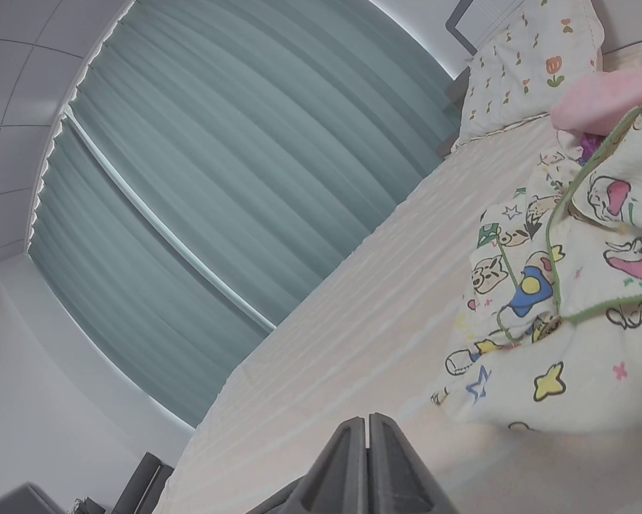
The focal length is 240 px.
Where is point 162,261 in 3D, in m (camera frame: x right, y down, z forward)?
(-1.070, 0.000, 1.533)

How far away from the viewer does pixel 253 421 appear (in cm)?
45.7

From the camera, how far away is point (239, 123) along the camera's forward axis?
4.217 feet

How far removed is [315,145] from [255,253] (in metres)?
0.693

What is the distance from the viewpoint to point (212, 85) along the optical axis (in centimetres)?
124.7

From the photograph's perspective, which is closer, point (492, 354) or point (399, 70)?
point (492, 354)

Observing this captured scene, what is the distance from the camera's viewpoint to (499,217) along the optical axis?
25.5 cm

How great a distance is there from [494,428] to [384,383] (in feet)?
0.448

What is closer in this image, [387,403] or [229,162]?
[387,403]

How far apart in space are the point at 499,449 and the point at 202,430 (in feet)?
3.693

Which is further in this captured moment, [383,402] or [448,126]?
[448,126]

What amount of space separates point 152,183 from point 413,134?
1.583 m

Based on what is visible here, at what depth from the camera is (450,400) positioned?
0.436 feet

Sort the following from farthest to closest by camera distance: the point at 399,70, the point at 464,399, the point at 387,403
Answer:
the point at 399,70
the point at 387,403
the point at 464,399

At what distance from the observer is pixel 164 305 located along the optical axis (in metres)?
1.612

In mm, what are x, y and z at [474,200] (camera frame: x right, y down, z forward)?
(277, -113, 394)

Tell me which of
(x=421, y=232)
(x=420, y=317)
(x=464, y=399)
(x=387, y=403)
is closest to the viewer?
(x=464, y=399)

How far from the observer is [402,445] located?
0.196 feet

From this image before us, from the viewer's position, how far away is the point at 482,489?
0.078 metres

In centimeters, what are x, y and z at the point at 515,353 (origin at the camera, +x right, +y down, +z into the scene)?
(11.5, 5.5, 10.9)

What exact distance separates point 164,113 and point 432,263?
1.758 meters

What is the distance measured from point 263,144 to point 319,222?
533 mm

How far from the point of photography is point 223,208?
1.408 m
